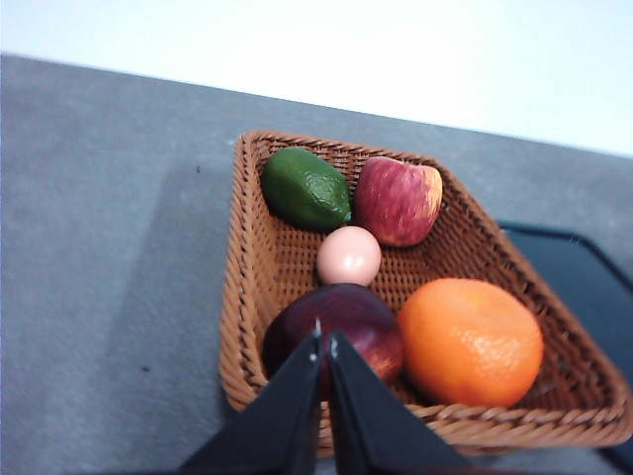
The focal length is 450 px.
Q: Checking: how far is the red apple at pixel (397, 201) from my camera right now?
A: roughly 342 mm
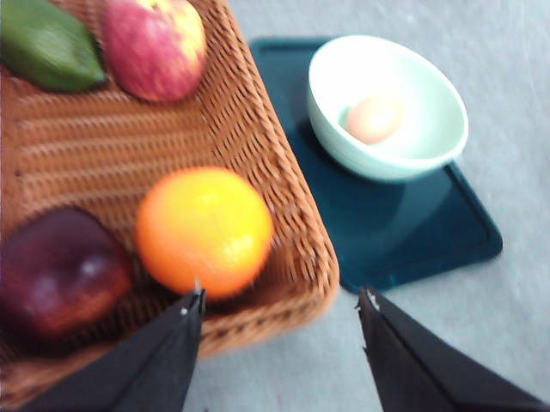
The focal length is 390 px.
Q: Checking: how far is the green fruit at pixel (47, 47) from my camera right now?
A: roughly 257 mm
